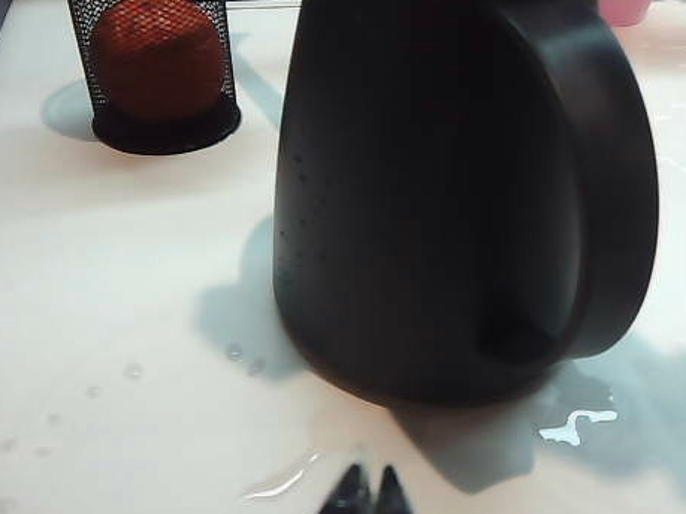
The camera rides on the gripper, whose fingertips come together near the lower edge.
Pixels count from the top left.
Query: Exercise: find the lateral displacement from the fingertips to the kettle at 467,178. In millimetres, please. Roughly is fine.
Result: 18 mm right, roughly.
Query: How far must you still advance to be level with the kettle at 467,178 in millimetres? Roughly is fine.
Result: 123 mm from the fingertips.
